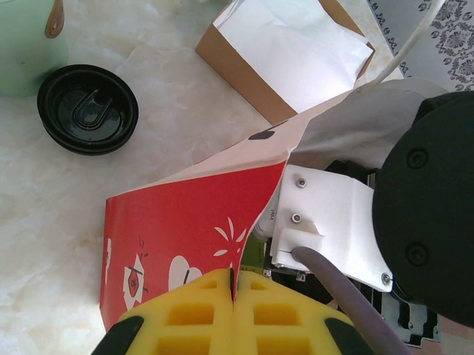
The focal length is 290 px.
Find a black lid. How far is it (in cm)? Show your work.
Pixel: (87, 106)
Edge pixels: (67, 148), (106, 70)
Apparent size = √((106 - 67)² + (148 - 70)²) = 87 px
Real size ≈ 8.9 cm
Distance = focal length · real size / apparent size = 290 · 8.9 / 87 = 29.7 cm
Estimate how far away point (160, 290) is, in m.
0.136
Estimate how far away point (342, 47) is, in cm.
44.6
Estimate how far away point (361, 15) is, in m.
0.556
